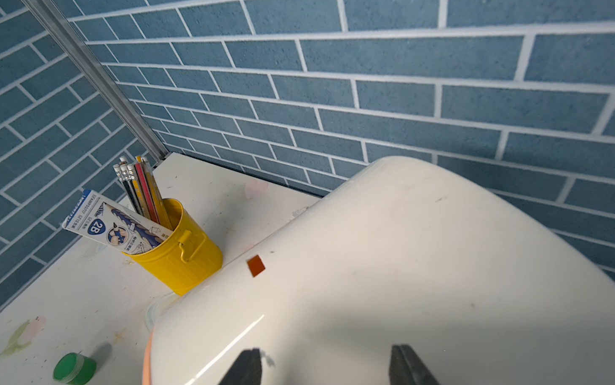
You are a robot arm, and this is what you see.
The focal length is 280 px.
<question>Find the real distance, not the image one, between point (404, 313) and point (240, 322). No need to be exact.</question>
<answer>66 millimetres</answer>
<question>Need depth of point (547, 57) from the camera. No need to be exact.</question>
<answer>209 millimetres</answer>
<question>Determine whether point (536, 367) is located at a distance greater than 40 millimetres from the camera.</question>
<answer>yep</answer>
